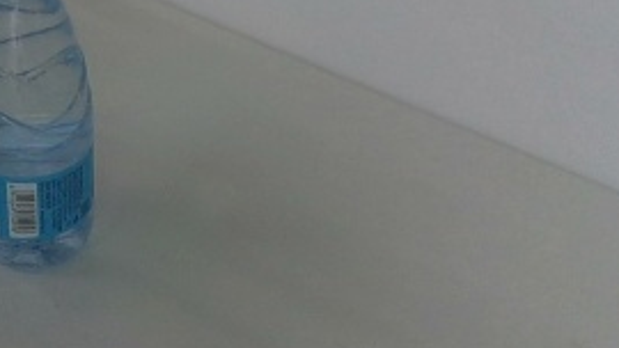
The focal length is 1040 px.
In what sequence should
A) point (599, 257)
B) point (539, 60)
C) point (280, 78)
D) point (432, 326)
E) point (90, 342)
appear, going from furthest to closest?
1. point (280, 78)
2. point (539, 60)
3. point (599, 257)
4. point (432, 326)
5. point (90, 342)

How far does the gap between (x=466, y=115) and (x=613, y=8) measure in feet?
0.373

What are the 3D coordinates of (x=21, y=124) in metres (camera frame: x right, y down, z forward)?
(-0.127, -0.023, 0.450)

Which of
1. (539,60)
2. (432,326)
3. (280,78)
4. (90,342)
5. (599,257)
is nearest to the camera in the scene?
(90,342)

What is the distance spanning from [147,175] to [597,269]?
24.5cm

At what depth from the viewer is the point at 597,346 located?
1.729 ft

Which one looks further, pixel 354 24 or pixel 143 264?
pixel 354 24

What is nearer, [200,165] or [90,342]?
[90,342]

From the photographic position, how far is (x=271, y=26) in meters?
0.721

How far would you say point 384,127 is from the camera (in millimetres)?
654

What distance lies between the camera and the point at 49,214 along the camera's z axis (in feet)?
1.577

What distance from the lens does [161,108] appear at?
640 mm

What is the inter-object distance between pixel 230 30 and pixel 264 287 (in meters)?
0.254

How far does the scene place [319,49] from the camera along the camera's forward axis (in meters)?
0.710

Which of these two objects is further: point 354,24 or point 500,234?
point 354,24

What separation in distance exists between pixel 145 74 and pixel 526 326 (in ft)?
0.947

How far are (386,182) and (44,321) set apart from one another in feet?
0.726

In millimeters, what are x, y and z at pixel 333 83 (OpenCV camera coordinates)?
(15, -58, 687)

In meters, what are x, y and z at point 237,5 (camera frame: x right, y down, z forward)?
(-0.050, -0.116, 0.728)

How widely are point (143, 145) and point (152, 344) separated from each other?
160 mm

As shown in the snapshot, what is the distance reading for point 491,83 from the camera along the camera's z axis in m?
0.654

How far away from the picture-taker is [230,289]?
522 mm

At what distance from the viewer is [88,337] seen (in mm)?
481
